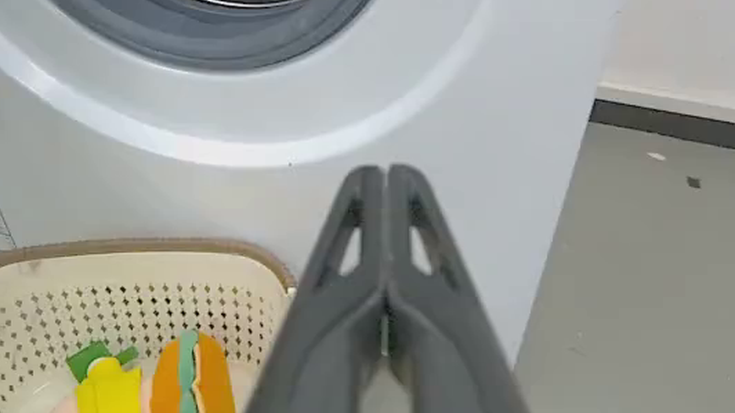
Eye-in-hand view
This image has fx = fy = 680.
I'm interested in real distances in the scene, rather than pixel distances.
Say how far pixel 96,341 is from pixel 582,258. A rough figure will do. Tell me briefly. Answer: Between pixel 96,341 and pixel 582,258, the distance is 0.55 metres.
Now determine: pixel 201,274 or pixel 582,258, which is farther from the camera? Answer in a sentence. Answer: Of the two, pixel 201,274 and pixel 582,258, the farther is pixel 582,258.
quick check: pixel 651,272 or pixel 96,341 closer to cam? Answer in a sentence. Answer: Pixel 651,272 and pixel 96,341 differ in depth, and the closer of them is pixel 96,341.
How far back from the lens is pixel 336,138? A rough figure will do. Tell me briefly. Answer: Pixel 336,138 has a depth from the camera of 0.52 metres.
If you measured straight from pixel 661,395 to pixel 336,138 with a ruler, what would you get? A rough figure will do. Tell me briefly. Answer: As the crow flies, pixel 661,395 to pixel 336,138 is 0.43 metres.
